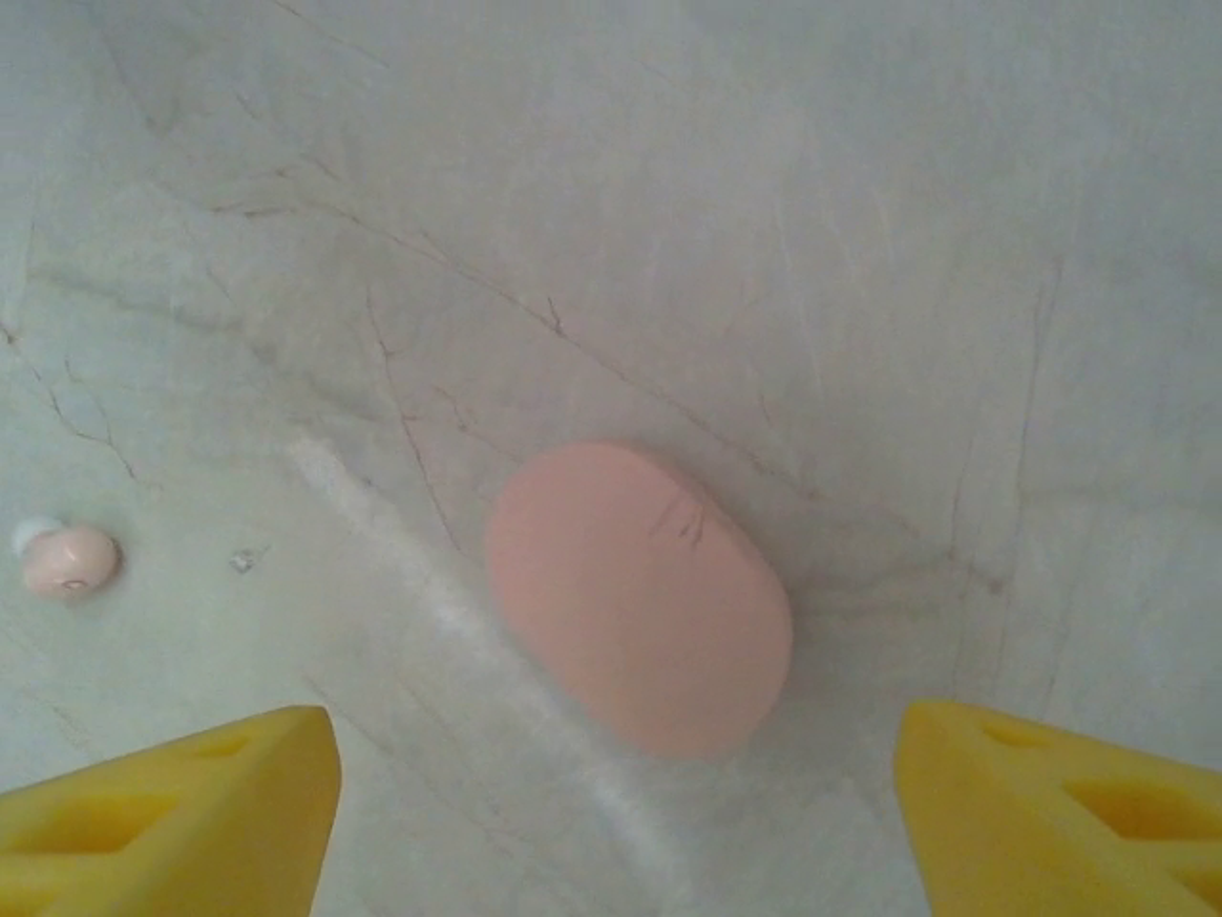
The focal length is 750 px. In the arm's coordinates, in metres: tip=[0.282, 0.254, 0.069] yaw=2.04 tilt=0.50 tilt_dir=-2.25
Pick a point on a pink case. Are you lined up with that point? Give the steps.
Pink case: at (640, 597)
Where the gripper would land: (656, 670)
Error right in the image ≈ -0.003 m
Error up in the image ≈ 0.012 m
Image right, in the arm's axes = (cos(yaw), sin(yaw)) = (cos(2.04), sin(2.04)) = (-0.452, 0.892)
Image up, in the arm's axes = (-sin(yaw), cos(yaw)) = (-0.892, -0.452)
Move = error right * image right + error up * image up = -0.003 * (-0.452, 0.892) + 0.012 * (-0.892, -0.452) = (-0.009, -0.008) m
Target = tip + move = (0.282, 0.254) + (-0.009, -0.008) = (0.273, 0.246) m
Distance to move = sqrt((-0.009)^2 + (-0.008)^2) = 0.012 m
Lined up (within 0.02 m)? 0.012 < 0.02, so yes
